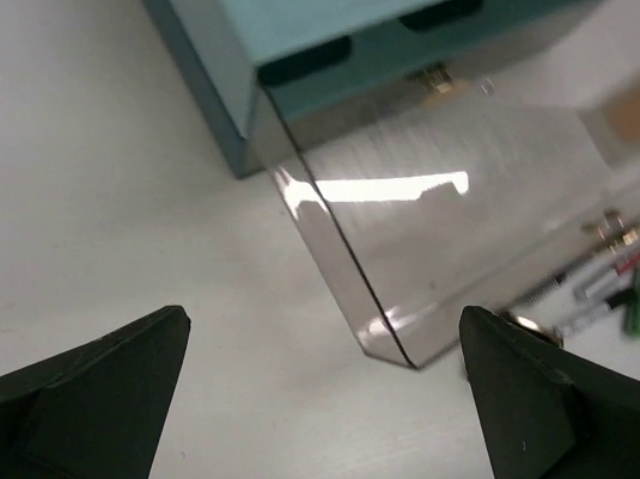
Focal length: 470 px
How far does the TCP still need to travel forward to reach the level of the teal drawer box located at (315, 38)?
The teal drawer box is 11.9 cm ahead.

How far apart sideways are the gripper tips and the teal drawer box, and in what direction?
Close to 0.8 cm to the left.

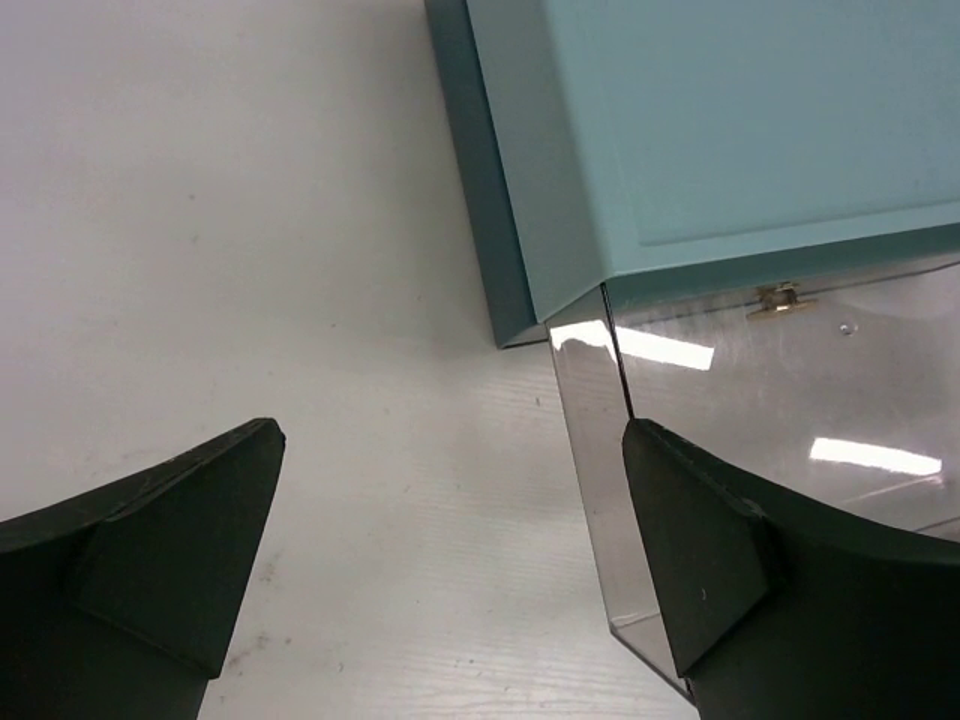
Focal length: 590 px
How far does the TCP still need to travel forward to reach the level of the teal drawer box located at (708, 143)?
The teal drawer box is 11.4 cm ahead.

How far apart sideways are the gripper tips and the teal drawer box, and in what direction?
Close to 8.8 cm to the right.

